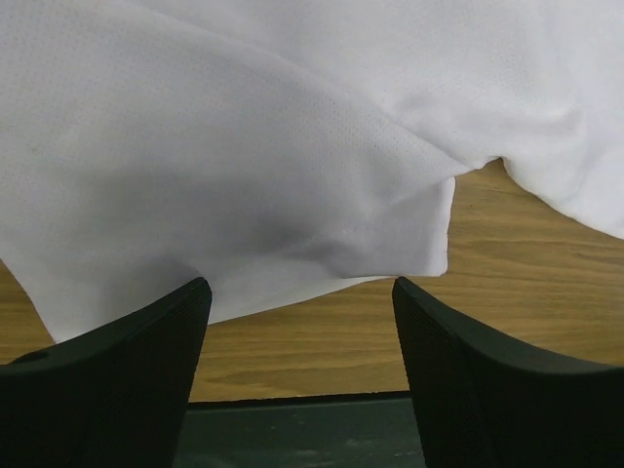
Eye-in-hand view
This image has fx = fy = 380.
What lateral correction lines the TCP up with the white t-shirt @ x=267, y=148? Use a full sentence.

Seen from the wrist camera, the white t-shirt @ x=267, y=148 is offset from the fingertips by 0.01 meters left.

